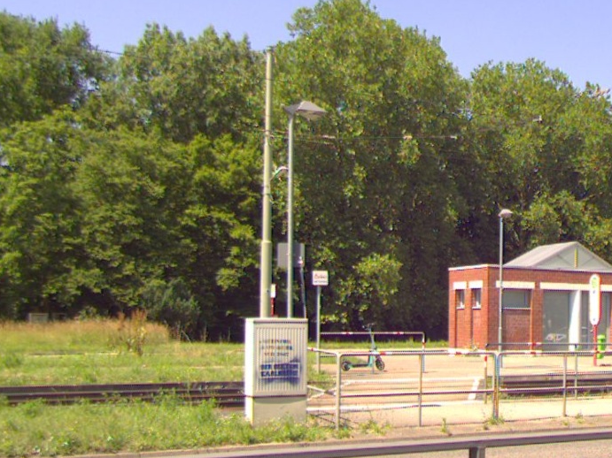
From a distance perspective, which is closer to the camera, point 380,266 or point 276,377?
point 276,377

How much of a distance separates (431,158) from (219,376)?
133 feet

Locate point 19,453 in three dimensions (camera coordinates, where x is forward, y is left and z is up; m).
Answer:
(9.94, 3.01, -2.33)

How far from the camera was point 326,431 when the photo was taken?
11296 millimetres

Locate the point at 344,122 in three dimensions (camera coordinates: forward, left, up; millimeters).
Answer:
(53910, -2519, 6148)

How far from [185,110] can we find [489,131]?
22154mm

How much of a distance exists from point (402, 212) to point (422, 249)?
2827mm

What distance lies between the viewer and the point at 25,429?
10524 millimetres

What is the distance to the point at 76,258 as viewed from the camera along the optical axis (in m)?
50.7

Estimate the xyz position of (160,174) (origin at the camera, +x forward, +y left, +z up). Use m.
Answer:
(57.10, 8.63, 3.12)

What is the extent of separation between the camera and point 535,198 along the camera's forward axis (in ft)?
212

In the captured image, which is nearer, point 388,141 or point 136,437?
point 136,437

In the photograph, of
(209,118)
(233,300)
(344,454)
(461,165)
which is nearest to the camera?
(344,454)

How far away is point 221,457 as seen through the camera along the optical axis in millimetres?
10145

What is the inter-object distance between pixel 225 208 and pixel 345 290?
8830mm

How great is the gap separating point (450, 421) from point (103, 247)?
129 feet

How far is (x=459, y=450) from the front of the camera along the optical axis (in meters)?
10.2

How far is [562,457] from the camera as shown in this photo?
30.0 feet

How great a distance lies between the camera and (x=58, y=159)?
6197 centimetres

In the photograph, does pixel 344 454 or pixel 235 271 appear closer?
pixel 344 454

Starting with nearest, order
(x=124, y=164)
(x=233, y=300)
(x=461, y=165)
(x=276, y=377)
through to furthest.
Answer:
(x=276, y=377)
(x=124, y=164)
(x=233, y=300)
(x=461, y=165)

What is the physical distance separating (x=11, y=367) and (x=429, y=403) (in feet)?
32.8

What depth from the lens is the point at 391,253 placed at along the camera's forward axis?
176ft
